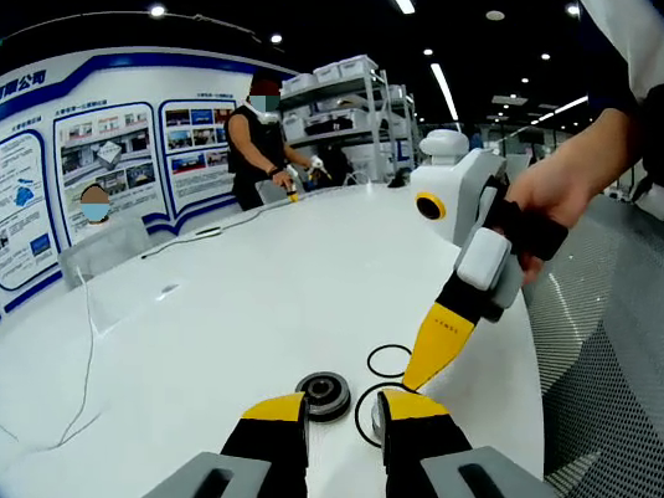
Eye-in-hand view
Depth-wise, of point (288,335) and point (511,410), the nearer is point (511,410).
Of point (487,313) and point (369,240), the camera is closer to point (487,313).
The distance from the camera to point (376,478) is 11.5 centimeters.
